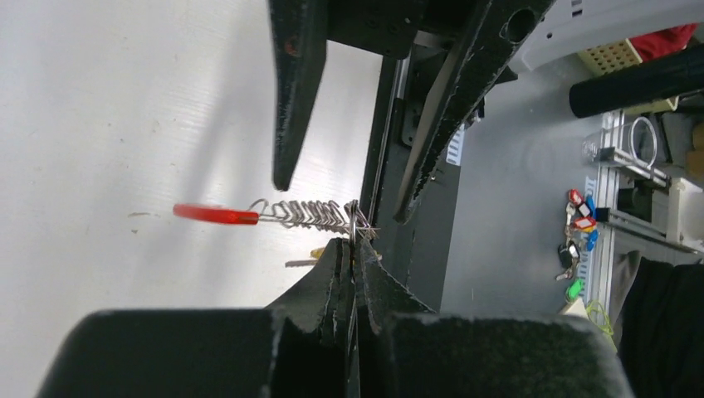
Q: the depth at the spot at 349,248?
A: It's about 13.0cm away.
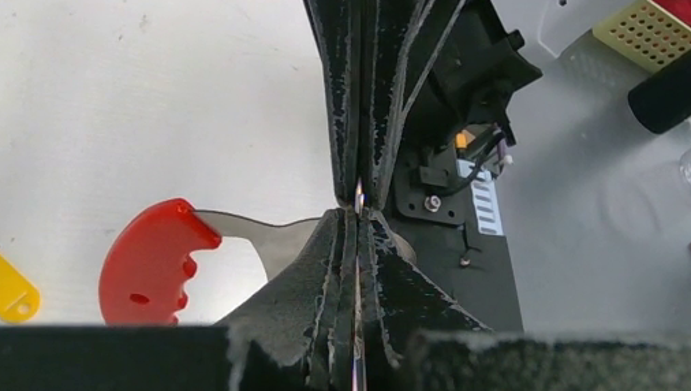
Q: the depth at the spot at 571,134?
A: It's about 65.1cm away.
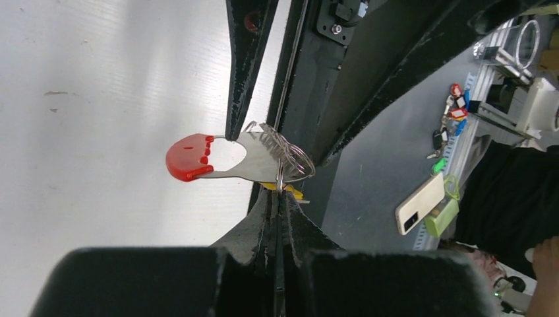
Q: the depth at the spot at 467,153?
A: It's about 74.9cm away.
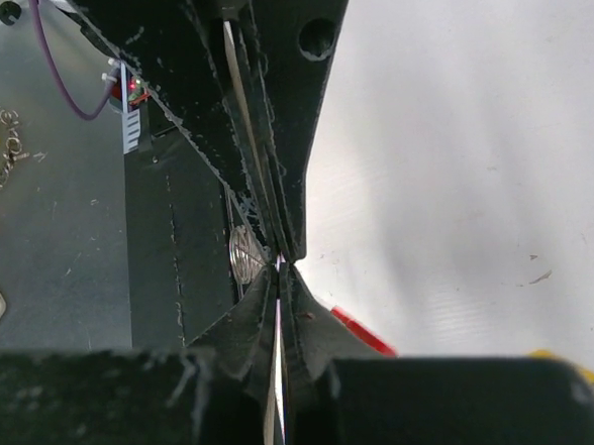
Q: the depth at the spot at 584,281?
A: It's about 31.9cm away.
